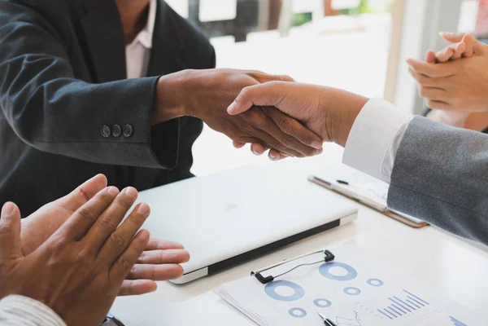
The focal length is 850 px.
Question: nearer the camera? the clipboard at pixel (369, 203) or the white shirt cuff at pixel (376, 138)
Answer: the white shirt cuff

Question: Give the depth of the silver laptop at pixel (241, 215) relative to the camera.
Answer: about 44.5 in

